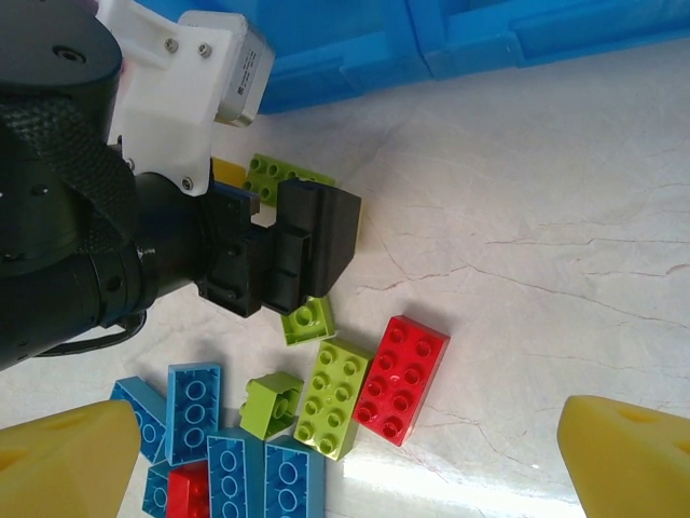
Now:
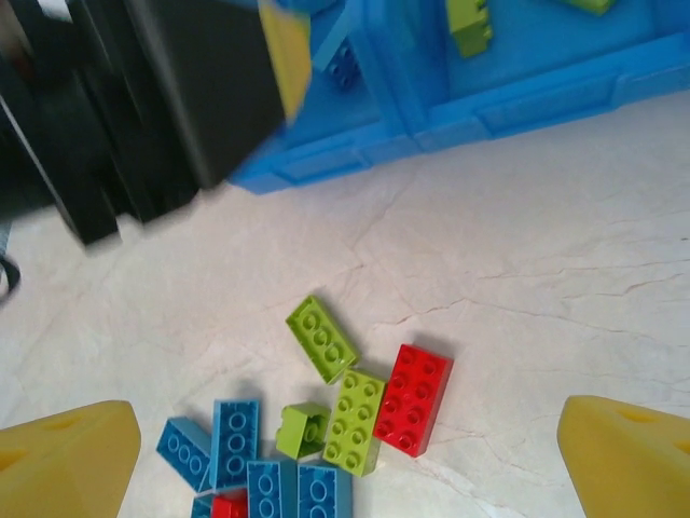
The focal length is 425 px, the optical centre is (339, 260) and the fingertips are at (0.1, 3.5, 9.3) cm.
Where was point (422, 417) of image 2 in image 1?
[410, 403]
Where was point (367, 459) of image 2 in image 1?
[344, 442]
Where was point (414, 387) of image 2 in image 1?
[404, 369]
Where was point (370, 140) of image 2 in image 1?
[365, 57]
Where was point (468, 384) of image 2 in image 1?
[465, 366]
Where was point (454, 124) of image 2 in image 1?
[481, 41]
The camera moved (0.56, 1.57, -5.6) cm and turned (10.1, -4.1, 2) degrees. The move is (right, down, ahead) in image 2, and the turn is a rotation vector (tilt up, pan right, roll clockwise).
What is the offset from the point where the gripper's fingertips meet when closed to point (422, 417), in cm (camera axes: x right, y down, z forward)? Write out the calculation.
In image 1: (410, 403)
Lens distortion: small
With the camera's turn undone = (410, 403) rotated by (-10.1, 4.1, -2) degrees = (456, 492)
Parallax in y = 492 - 417 = 75 px
Pixels from centre = 492 - 260 = 232 px
Depth = (focal length * move down - pixels from centre * move ahead) / parallax = (425 * 1.57 - 232 * (-5.6)) / 75 = (667.25 - (-1299.2)) / 75 = 1966.45 / 75 = 26.2 cm
Right of the camera = (x - centre x) * depth / focal length = (422 - 339) * 26.2 / 425 = 5.1 cm
Down from the camera = (y - centre y) * depth / focal length = (417 - 260) * 26.2 / 425 = 9.7 cm
From the fingertips = (right, down, depth) - fingertips = (5.1, 9.7, 26.2) - (0.1, 3.5, 9.3) = (5.0, 6.2, 16.9) cm
Would the fingertips close on that exact spot? no
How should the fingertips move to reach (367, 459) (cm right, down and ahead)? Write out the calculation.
In image 1: (344, 442)
Lens distortion: small
With the camera's turn undone = (344, 442) rotated by (-10.1, 4.1, -2) degrees = (385, 539)
Parallax in y = 539 - 459 = 80 px
Pixels from centre = 539 - 260 = 279 px
Depth = (focal length * move down - pixels from centre * move ahead) / parallax = (425 * 1.57 - 279 * (-5.6)) / 80 = (667.25 - (-1562.4)) / 80 = 2229.65 / 80 = 27.9 cm
Right of the camera = (x - centre x) * depth / focal length = (367 - 339) * 27.9 / 425 = 1.8 cm
Down from the camera = (y - centre y) * depth / focal length = (459 - 260) * 27.9 / 425 = 13.1 cm
From the fingertips = (right, down, depth) - fingertips = (1.8, 13.1, 27.9) - (0.1, 3.5, 9.3) = (1.7, 9.6, 18.6) cm
Would the fingertips close on that exact spot? no
